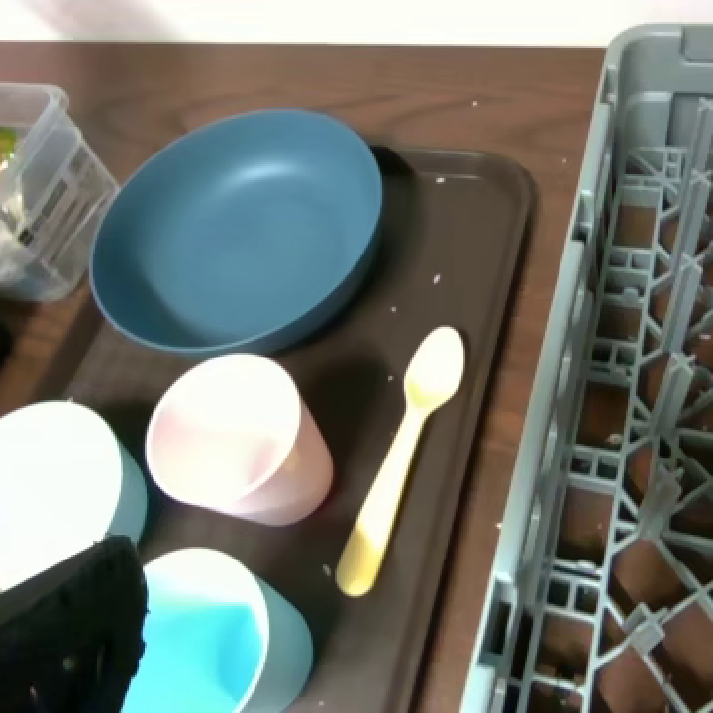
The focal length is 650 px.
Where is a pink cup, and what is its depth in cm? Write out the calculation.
Pixel: (236, 446)
Edges: (155, 410), (330, 459)
Span in pixels = sqrt((330 - 155)**2 + (459 - 410)**2) = 182 px
True span ~ 9.0 cm
Depth = focal length * true span / span in pixels = 650 * 9.0 / 182 = 32.1 cm
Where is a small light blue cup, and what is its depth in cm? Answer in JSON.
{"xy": [226, 660], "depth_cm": 32.8}
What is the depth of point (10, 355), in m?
0.457
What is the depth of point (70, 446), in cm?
37.4
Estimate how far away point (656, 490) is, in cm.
27.1
